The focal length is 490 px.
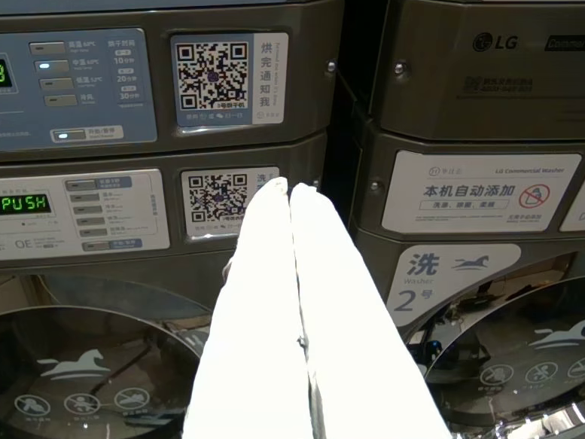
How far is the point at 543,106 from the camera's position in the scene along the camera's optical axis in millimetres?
501

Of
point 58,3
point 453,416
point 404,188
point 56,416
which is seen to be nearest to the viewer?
point 58,3

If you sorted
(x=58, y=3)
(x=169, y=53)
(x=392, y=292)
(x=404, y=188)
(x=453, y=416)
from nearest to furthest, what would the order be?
(x=58, y=3) < (x=169, y=53) < (x=404, y=188) < (x=392, y=292) < (x=453, y=416)

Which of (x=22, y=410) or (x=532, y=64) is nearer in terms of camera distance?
(x=532, y=64)

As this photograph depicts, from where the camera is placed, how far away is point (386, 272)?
63.2 centimetres

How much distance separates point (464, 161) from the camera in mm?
534

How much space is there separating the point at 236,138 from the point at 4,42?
211 millimetres

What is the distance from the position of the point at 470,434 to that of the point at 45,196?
85.5 cm

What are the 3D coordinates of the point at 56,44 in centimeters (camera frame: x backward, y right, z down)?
(-38.4, -18.9, -14.0)

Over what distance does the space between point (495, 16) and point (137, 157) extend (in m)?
0.338

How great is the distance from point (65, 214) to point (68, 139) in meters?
0.088

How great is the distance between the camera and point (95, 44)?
0.389 metres

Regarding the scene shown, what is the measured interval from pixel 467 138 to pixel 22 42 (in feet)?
1.362

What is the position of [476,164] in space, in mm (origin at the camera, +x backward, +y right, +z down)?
(-539, 190, -57)

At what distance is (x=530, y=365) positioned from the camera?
82.6 cm

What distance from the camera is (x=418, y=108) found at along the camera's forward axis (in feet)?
1.631

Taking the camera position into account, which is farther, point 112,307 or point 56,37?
point 112,307

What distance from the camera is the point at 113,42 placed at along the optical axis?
0.391 meters

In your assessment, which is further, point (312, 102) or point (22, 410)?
point (22, 410)

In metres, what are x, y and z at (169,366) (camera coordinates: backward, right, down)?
(-0.703, -0.179, 0.213)

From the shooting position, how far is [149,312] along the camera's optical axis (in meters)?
0.619

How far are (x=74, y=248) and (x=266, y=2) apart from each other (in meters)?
0.315

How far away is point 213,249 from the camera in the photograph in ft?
1.850
